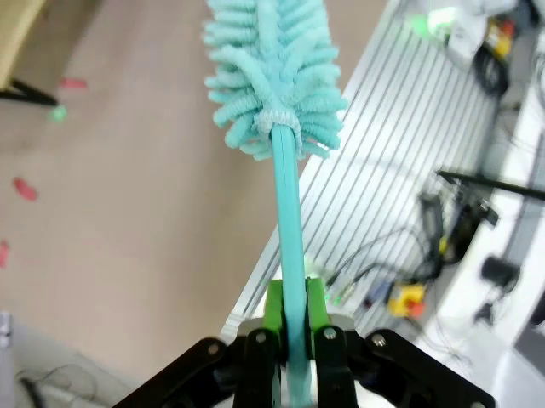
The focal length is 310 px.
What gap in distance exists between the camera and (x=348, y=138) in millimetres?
638

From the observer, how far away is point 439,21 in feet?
1.869

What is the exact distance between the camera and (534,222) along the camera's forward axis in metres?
0.710

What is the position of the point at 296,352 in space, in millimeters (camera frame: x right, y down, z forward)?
(8, 58, 115)

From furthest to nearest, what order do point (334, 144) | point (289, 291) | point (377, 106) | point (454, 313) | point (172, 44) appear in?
1. point (454, 313)
2. point (377, 106)
3. point (172, 44)
4. point (334, 144)
5. point (289, 291)

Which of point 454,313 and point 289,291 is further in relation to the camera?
point 454,313

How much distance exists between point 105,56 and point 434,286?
0.905 m

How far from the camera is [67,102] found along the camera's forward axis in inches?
14.51

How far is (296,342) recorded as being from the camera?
11.6 cm

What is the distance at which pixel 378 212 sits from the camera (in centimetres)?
69.1

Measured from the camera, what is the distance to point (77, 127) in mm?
382

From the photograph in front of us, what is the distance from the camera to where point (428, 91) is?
657 millimetres

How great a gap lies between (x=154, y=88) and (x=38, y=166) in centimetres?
22.3

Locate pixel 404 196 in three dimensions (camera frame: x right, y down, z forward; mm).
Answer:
(307, -30, 700)

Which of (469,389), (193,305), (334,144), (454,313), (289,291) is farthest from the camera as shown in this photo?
(454,313)

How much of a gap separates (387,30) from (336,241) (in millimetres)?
510

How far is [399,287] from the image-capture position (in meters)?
0.703

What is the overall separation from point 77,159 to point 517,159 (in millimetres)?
992

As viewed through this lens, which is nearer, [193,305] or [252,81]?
[252,81]

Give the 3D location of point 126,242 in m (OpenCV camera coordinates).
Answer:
(-0.232, 0.052, 0.440)

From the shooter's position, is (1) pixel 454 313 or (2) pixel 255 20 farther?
(1) pixel 454 313

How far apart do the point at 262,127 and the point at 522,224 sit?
3.041 ft

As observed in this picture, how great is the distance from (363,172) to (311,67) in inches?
21.99
